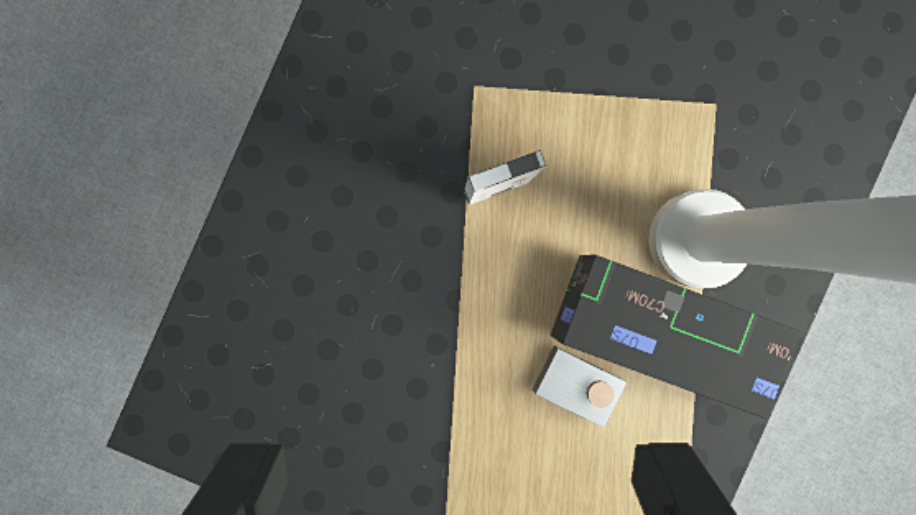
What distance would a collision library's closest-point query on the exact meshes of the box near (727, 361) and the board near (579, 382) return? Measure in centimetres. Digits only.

0.7

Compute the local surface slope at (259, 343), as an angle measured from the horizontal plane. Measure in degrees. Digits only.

0

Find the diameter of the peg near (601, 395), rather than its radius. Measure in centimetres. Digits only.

2.3

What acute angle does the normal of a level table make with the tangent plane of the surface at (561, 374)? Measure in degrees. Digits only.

90

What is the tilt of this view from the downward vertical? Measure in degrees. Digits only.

1

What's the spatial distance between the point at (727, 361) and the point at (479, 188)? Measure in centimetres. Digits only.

25.6

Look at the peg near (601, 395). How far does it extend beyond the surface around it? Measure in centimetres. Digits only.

0.7

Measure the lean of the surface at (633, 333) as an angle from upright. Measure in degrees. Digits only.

90

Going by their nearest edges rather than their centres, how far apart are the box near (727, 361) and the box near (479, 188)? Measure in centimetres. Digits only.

8.2

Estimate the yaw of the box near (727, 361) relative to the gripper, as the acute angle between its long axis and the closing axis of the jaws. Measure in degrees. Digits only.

20

